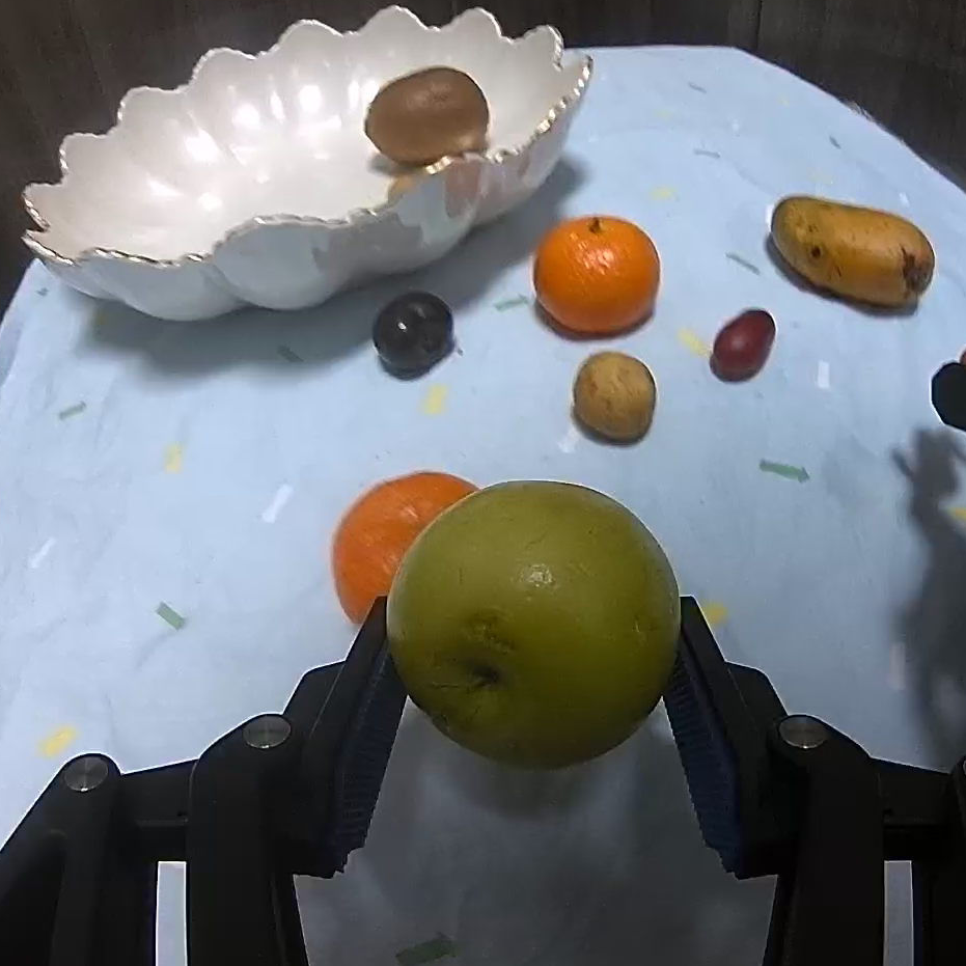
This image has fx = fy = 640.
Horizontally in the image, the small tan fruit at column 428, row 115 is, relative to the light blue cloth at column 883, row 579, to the left.
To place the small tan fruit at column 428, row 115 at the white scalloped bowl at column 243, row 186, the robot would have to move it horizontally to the left in the image.
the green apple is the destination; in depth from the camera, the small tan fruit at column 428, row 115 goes closer
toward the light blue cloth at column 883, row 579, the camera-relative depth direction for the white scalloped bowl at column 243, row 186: closer
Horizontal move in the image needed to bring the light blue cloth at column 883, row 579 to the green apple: left.
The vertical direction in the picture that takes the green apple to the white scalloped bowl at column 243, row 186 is up.
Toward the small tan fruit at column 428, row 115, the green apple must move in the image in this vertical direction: up.
